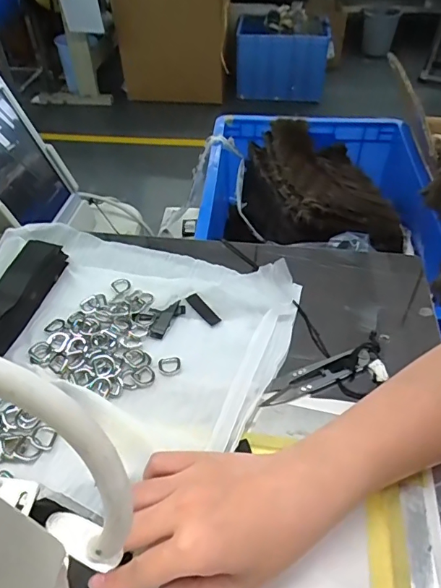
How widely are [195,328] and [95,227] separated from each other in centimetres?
37.5

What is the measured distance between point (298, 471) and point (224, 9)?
2450 mm

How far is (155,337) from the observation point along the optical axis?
424 mm

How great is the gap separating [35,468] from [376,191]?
735 millimetres

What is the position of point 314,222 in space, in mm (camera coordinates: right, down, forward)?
(142, -108, 706)

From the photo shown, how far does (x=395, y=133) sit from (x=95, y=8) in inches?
80.74

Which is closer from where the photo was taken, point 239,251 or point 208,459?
point 208,459

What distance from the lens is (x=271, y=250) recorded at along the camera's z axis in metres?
0.507

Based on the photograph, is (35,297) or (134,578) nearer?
(134,578)

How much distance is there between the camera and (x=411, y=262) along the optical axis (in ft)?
1.647

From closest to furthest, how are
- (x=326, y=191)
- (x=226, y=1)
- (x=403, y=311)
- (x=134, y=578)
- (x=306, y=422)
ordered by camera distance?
(x=134, y=578)
(x=306, y=422)
(x=403, y=311)
(x=326, y=191)
(x=226, y=1)

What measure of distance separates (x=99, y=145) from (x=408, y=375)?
2.386 meters

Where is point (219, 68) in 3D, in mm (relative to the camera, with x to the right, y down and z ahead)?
(-6, -1194, 2469)

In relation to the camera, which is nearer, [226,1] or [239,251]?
[239,251]

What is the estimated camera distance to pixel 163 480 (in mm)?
284

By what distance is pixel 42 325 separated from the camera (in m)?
0.437

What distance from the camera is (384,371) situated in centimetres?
39.0

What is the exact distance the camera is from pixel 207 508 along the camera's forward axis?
260 millimetres

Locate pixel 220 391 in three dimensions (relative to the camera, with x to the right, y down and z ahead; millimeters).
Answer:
(0, 79, 380)

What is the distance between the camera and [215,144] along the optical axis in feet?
2.698

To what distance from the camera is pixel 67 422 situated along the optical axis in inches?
4.44

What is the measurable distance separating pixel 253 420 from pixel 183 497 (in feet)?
0.366

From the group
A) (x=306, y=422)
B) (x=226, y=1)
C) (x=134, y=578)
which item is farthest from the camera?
(x=226, y=1)
